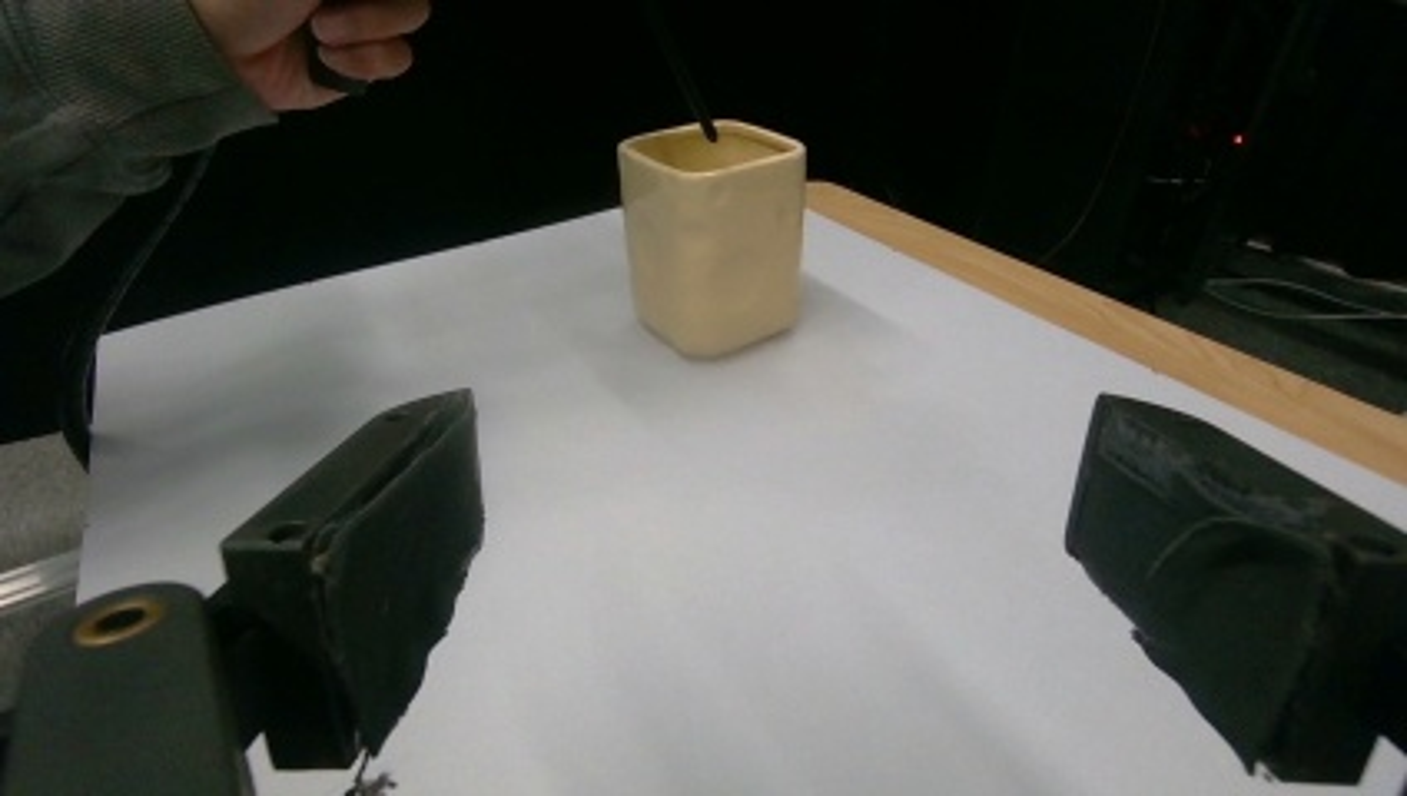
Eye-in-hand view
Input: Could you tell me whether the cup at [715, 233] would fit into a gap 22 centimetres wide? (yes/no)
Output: Yes.
